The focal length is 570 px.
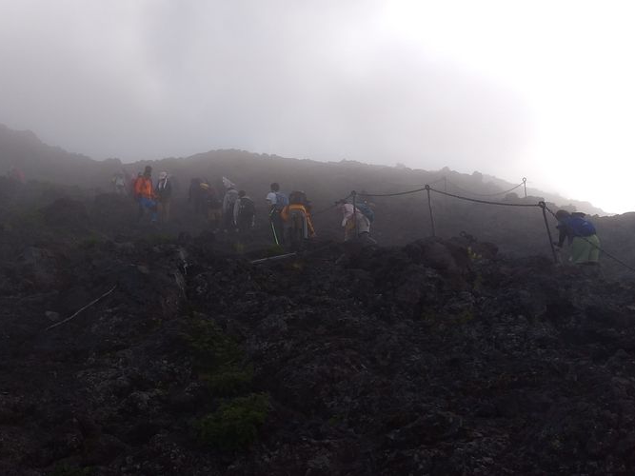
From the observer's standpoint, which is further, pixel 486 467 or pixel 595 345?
pixel 595 345

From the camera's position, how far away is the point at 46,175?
34.8 metres

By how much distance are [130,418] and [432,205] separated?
20204 millimetres

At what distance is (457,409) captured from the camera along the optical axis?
750 centimetres

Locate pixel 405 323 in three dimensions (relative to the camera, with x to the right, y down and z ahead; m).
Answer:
(1.58, 1.53, 10.32)

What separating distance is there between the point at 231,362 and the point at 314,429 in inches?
88.3

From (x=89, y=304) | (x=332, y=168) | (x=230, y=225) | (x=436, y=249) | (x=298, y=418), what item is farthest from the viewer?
(x=332, y=168)

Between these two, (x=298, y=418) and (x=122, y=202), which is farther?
(x=122, y=202)

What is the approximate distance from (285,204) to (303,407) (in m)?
11.1

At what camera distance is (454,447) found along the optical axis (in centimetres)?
646

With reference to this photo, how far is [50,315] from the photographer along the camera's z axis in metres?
10.3

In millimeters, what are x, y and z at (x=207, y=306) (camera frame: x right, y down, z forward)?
(-2183, 1345, 11254)

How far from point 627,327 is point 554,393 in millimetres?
2691

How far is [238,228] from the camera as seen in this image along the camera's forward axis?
66.7 feet

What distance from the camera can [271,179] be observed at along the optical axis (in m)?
31.9

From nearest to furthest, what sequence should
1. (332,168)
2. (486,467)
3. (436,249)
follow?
(486,467) < (436,249) < (332,168)

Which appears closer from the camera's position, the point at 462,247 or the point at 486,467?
the point at 486,467

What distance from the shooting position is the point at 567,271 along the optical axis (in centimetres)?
1167

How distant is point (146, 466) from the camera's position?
6352mm

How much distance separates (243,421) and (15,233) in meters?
12.7

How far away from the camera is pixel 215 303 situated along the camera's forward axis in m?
11.3

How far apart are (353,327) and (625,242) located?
1235 cm

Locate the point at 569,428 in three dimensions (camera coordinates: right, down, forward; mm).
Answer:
(2793, 2115, 6392)
